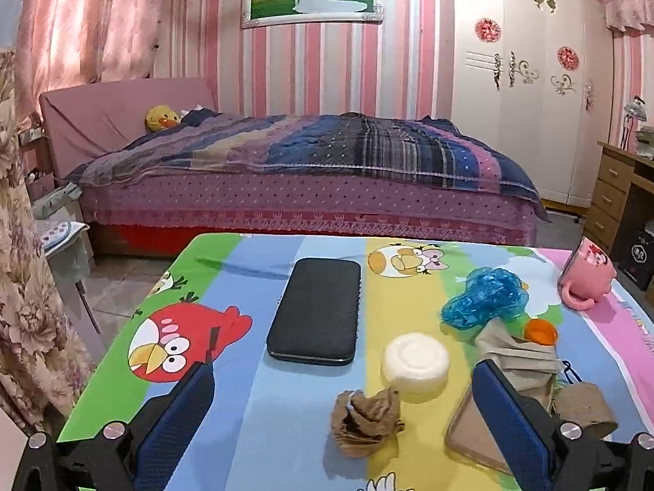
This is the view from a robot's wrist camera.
[request] Mirror the photo across its vertical centre line. From the pink toy, which way is the black phone now, left or right?
[reply] Right.
[request] If x runs from the photo's left edge rightward, is the black phone's x minus the pink toy's x positive?
[reply] No.
